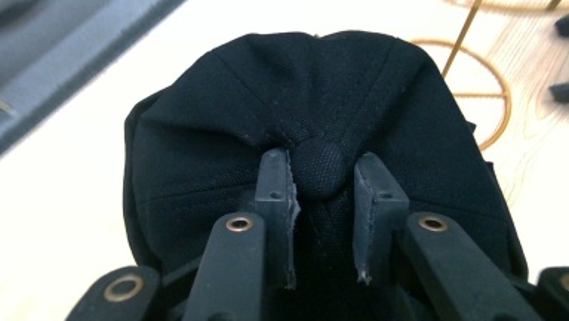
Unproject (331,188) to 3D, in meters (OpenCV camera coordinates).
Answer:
(0.014, 0.008, 0.096)

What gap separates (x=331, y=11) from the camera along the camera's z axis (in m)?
0.424

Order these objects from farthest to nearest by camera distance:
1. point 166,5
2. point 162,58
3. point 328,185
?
point 166,5
point 162,58
point 328,185

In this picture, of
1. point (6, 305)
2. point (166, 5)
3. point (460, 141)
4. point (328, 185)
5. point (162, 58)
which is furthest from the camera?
point (166, 5)

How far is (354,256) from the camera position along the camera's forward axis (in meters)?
0.094

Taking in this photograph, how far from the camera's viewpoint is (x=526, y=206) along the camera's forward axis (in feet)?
0.967

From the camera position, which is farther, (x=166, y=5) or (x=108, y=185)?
(x=166, y=5)

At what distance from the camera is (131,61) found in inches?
17.04

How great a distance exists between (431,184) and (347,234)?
38 mm

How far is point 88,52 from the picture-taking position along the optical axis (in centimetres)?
128.5

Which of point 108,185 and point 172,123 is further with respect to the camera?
point 108,185

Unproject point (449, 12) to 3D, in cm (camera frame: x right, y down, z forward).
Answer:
(20.8, -18.6, 39.8)

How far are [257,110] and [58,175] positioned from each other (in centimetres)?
36.1

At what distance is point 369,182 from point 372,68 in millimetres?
55

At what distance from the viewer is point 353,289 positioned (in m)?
0.095

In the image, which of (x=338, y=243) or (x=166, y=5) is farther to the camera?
(x=166, y=5)

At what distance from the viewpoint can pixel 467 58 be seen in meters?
0.367

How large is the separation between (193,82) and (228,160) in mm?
49

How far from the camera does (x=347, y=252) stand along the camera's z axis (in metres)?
0.096

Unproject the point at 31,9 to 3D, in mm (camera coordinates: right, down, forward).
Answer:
(-1147, -686, 1439)

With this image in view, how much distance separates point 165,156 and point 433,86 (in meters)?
0.117

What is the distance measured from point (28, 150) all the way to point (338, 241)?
448 millimetres

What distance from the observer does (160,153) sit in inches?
5.43
